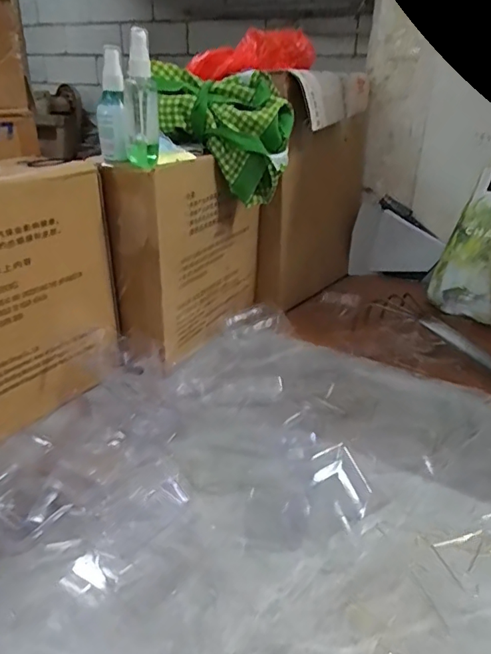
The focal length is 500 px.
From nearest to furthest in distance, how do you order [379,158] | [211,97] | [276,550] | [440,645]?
[440,645], [276,550], [211,97], [379,158]

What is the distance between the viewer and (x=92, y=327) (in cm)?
63.3

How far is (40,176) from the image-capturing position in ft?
1.75

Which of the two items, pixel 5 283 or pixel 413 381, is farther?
pixel 413 381

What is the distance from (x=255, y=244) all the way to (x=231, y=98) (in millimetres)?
240

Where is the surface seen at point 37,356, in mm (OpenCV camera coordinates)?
(-238, 34, 576)

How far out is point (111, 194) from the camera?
1.990 feet

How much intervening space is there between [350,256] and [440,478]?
2.148 ft

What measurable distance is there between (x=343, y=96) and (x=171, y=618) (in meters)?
0.82

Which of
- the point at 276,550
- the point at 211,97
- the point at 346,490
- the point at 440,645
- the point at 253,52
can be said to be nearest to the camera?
the point at 440,645

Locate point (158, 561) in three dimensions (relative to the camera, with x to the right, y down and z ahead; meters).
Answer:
(-0.073, 0.197, 0.423)

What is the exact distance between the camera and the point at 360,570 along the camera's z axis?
0.42 m

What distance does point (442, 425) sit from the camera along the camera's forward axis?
0.61 m

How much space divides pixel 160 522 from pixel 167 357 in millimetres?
258

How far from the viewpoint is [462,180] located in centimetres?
99.0

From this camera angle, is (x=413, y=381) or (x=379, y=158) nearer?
(x=413, y=381)

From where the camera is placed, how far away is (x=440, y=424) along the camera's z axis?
23.95 inches

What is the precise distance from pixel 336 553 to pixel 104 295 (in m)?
0.40

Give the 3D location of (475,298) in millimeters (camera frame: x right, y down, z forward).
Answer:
(396, -49, 869)

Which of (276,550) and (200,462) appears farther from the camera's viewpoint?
(200,462)

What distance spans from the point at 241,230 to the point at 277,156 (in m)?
0.15

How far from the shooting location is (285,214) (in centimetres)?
84.8

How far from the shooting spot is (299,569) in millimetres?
424
